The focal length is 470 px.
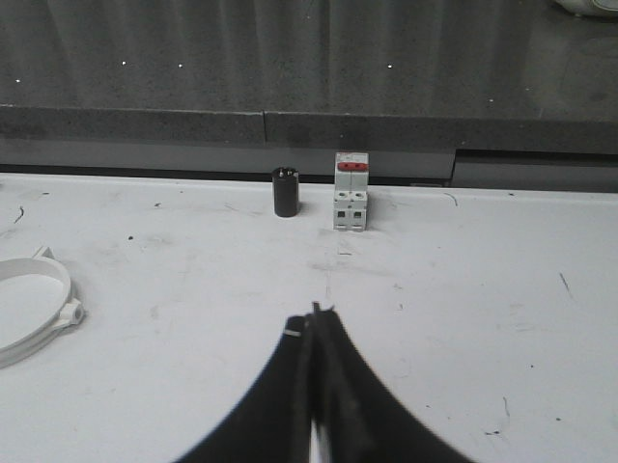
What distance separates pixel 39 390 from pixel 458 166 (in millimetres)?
483

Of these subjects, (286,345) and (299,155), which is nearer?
(286,345)

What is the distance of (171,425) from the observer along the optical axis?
344 mm

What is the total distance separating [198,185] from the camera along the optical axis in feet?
1.97

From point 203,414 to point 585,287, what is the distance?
0.36 m

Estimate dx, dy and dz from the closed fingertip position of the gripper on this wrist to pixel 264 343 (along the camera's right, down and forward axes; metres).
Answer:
(-0.038, 0.072, 0.284)

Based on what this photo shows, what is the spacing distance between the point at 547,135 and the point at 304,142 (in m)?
0.27

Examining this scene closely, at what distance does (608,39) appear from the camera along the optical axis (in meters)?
0.74

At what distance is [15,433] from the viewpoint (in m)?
0.34

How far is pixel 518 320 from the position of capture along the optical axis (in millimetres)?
415

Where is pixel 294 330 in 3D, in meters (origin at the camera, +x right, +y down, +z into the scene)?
(-0.003, 0.024, 0.103)

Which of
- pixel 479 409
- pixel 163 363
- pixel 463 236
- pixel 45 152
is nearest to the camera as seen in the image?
pixel 479 409

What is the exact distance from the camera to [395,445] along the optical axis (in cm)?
6.4

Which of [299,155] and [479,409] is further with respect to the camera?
[299,155]

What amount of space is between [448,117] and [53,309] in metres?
0.44

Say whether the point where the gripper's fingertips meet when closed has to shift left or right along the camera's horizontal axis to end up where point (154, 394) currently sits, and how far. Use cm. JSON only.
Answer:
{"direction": "left", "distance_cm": 11.8}

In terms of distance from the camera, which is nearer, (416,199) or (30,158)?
(416,199)

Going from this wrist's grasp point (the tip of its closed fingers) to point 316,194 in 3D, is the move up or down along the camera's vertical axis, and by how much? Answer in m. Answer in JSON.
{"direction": "up", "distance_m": 0.064}

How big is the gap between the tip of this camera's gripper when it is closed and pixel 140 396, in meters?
0.30

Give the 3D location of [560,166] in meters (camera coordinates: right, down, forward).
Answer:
(0.298, -0.063, 0.562)

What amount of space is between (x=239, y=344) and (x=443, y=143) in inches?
12.60

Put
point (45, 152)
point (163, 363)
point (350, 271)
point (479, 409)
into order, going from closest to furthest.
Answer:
point (479, 409) → point (163, 363) → point (350, 271) → point (45, 152)

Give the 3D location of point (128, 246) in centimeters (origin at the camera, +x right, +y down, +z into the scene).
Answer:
(-18.8, 2.8, 50.8)

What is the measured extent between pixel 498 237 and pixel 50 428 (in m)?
0.44

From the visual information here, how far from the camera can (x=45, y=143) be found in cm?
60.7

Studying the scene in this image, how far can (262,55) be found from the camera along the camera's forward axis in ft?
2.31

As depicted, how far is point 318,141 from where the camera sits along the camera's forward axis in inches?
22.07
